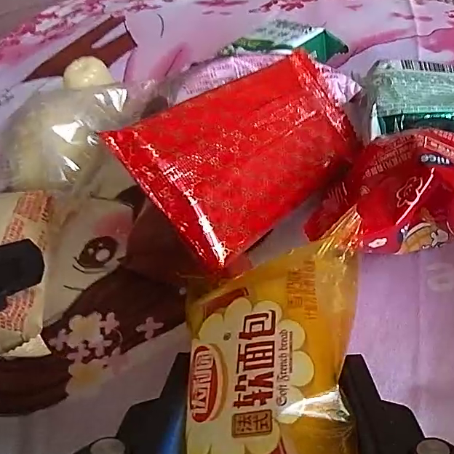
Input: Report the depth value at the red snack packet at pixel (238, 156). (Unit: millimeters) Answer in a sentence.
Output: The red snack packet at pixel (238, 156) lies at roughly 155 mm from the camera.
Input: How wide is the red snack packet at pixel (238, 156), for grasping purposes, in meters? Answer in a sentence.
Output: The estimated width of the red snack packet at pixel (238, 156) is 0.055 m.
